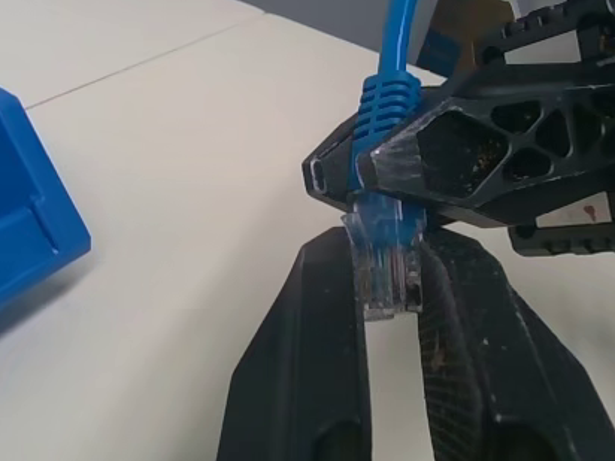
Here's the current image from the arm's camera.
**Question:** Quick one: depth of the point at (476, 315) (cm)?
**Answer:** 6.9 centimeters

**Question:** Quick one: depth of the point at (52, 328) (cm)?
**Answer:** 22.7 centimeters

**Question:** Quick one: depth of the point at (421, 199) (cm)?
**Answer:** 9.3 centimeters

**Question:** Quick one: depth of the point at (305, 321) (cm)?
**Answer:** 7.0 centimeters

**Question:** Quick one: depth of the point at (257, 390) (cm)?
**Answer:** 6.5 centimeters

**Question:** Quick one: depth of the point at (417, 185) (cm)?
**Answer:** 9.3 centimeters

